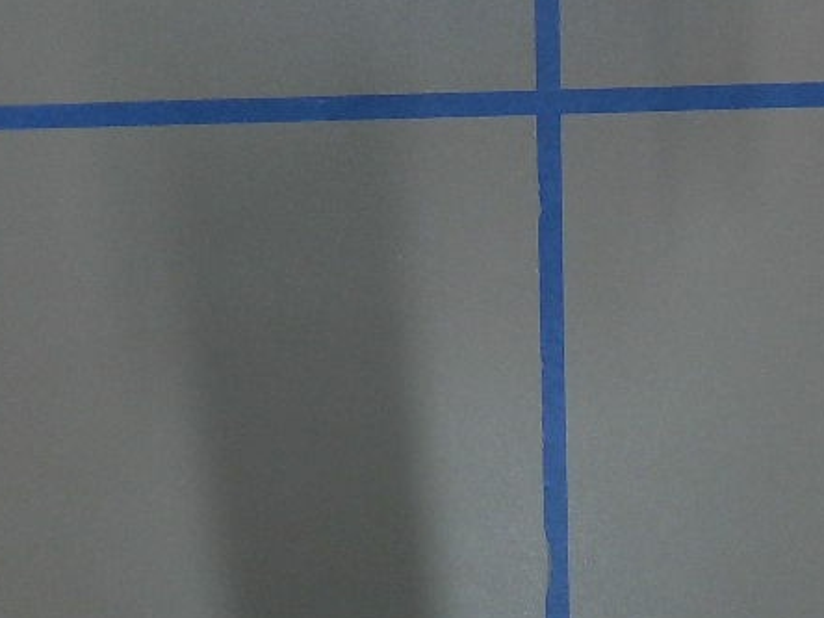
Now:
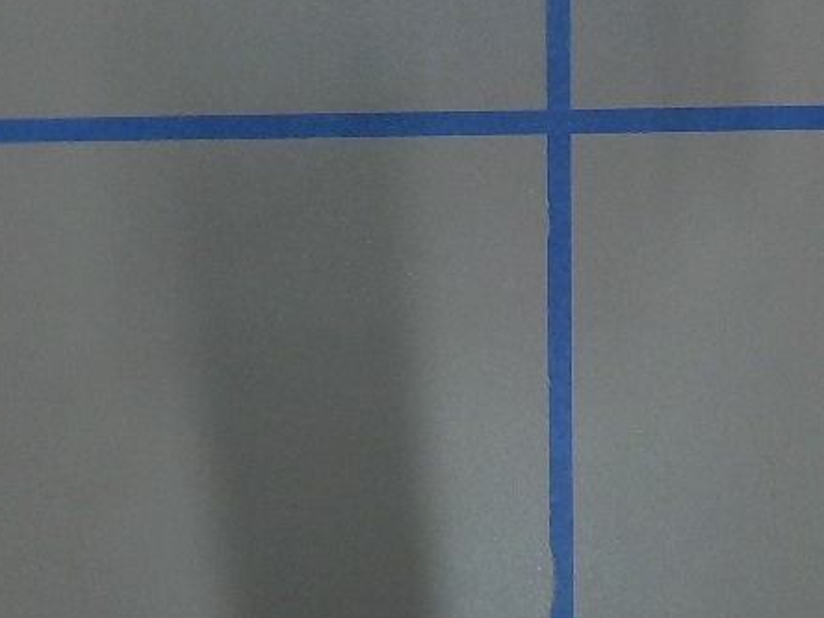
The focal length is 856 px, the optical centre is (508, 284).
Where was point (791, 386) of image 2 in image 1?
[786, 368]
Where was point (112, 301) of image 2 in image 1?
[101, 289]
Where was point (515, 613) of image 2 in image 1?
[510, 598]
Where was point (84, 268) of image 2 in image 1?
[72, 255]
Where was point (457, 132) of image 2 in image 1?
[446, 114]
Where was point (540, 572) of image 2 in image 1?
[535, 557]
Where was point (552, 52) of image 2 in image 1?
[541, 32]
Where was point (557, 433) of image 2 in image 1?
[551, 417]
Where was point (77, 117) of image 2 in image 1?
[62, 104]
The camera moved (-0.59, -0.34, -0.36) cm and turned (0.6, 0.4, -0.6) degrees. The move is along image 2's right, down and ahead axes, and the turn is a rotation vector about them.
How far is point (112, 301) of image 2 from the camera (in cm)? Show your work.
Match in image 1: (101, 289)
Lens distortion: small
Without the rotation = (101, 289) rotated by (-0.6, -0.4, 0.6) degrees = (94, 294)
Parallax in x = 94 - 112 = -18 px
Pixels from centre = 94 - 508 = -414 px
Depth = (focal length * move right - pixels from centre * move ahead) / parallax = (856 * (-0.59) - (-414) * (-0.36)) / (-18) = (-505.04 - 149.04) / (-18) = -654.08 / (-18) = 36.3 cm
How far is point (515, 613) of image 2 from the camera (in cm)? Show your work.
Match in image 1: (510, 598)
Lens distortion: small
Without the rotation = (510, 598) rotated by (-0.6, -0.4, 0.6) degrees = (501, 608)
Parallax in x = 501 - 515 = -14 px
Pixels from centre = 501 - 508 = -7 px
Depth = (focal length * move right - pixels from centre * move ahead) / parallax = (856 * (-0.59) - (-7) * (-0.36)) / (-14) = (-505.04 - 2.52) / (-14) = -507.56 / (-14) = 36.3 cm
